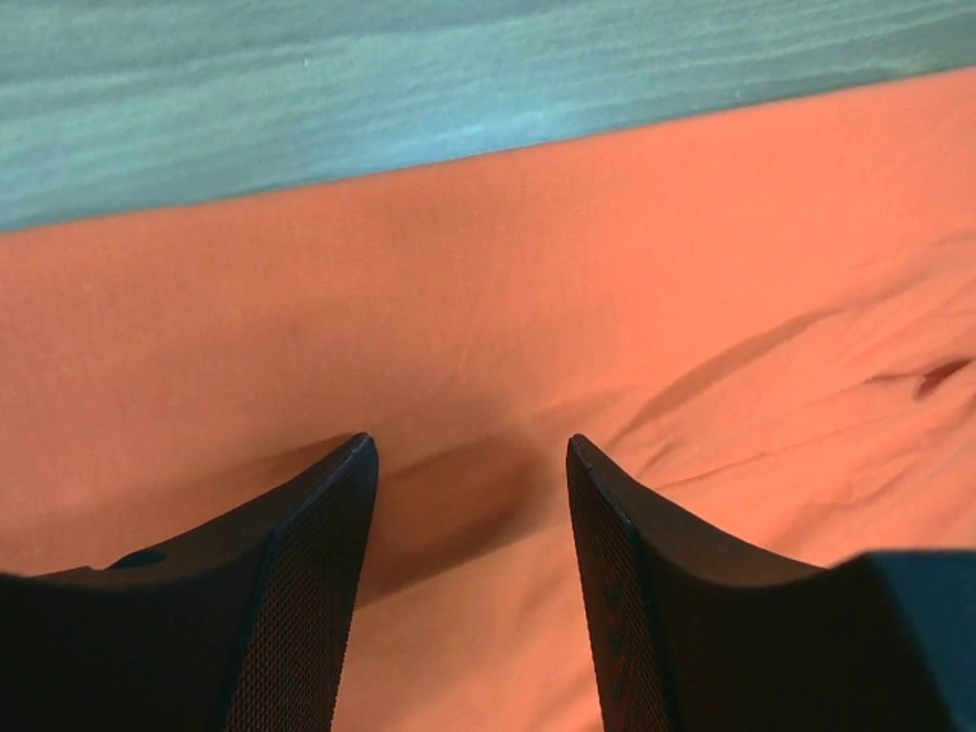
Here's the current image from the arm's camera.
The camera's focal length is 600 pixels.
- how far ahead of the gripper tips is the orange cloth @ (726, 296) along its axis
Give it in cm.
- roughly 6.0 centimetres
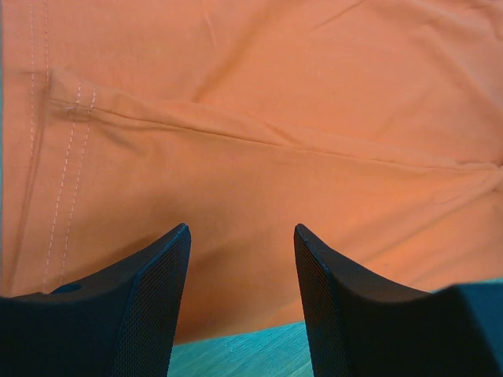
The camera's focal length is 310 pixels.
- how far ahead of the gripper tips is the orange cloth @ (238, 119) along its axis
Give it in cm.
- roughly 7.7 centimetres
